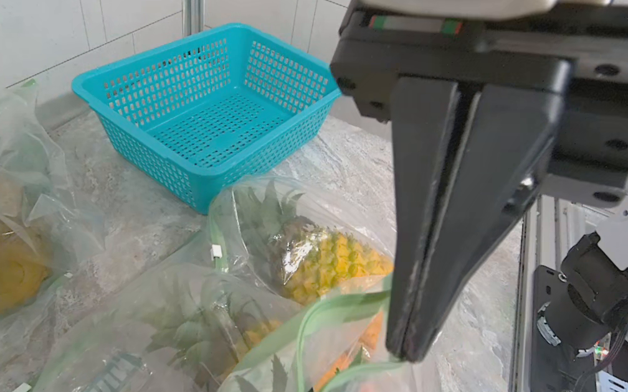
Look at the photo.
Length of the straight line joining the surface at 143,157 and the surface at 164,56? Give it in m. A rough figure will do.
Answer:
~0.18 metres.
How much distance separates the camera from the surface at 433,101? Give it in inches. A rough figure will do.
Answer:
~5 inches.
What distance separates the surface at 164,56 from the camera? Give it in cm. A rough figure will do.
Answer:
~64 centimetres.
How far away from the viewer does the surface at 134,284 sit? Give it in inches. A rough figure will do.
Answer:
~18 inches.
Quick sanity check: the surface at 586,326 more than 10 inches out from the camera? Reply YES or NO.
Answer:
YES.
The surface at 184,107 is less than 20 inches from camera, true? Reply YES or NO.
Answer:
NO.
